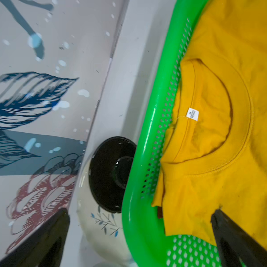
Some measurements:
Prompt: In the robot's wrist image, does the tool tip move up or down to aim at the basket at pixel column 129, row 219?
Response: Down.

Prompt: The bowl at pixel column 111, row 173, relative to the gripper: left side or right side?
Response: Confirmed: left.

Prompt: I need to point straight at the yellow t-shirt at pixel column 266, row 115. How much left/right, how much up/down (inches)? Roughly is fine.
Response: Move 6 inches right and 1 inch up.

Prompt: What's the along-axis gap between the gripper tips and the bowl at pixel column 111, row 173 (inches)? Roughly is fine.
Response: 6 inches more.

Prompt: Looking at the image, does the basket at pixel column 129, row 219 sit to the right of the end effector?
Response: No.

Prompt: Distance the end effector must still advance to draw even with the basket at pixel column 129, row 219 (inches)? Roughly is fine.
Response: Still 2 inches.

